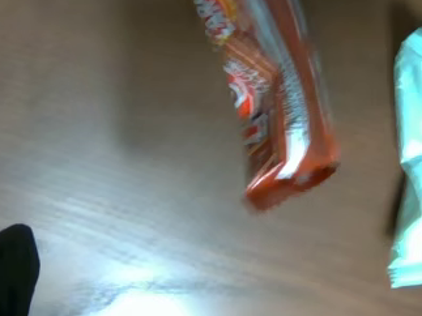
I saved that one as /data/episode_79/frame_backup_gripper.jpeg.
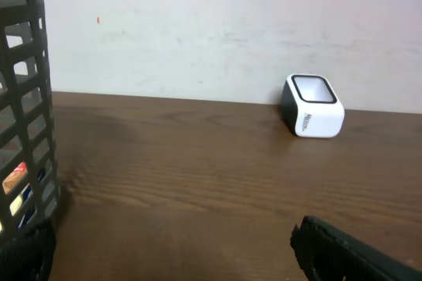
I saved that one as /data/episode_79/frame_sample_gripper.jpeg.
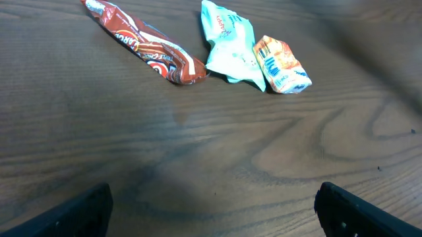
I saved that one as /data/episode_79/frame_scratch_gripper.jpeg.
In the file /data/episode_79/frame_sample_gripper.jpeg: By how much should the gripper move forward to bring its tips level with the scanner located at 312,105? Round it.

The axial distance from the jaws to the scanner located at 312,105 is 14 inches.

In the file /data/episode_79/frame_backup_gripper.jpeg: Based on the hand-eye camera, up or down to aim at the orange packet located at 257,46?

In the camera picture, the jaws need to travel toward the orange packet located at 257,46 by going up.

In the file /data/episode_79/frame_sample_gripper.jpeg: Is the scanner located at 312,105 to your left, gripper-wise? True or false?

false

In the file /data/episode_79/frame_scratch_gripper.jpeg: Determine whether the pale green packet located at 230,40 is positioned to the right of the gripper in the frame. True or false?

true

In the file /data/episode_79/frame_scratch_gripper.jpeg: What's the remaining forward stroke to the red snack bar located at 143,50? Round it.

Looking down the gripper's axis, the fingertips are behind the red snack bar located at 143,50 by 6 inches.

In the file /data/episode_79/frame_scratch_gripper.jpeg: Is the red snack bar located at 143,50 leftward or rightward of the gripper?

In the photo, the red snack bar located at 143,50 is found to the left of the gripper.

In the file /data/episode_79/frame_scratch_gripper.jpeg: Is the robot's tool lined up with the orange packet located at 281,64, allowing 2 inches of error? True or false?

false

